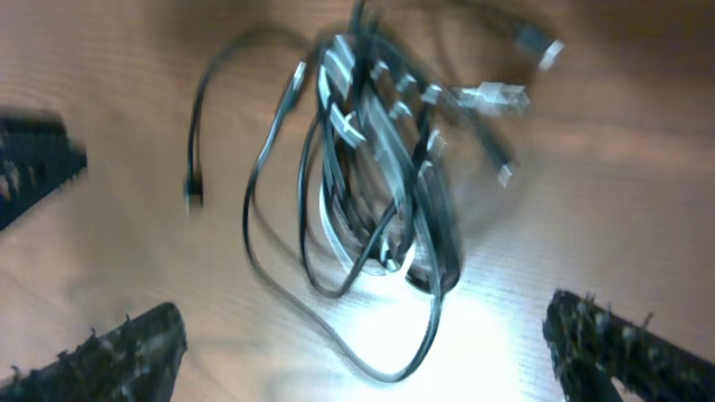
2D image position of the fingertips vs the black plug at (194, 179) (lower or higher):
lower
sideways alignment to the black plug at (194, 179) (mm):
left by 144
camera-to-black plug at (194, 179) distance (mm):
324
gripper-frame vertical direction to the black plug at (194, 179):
down
